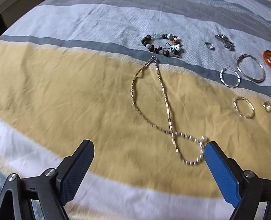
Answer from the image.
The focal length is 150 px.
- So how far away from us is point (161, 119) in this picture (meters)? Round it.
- 0.18 m
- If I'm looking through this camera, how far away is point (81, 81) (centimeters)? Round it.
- 21 cm
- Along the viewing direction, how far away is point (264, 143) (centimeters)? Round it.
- 15 cm
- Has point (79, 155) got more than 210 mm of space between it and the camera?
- no
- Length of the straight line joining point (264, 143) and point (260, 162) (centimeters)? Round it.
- 3 cm
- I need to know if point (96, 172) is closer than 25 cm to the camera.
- yes
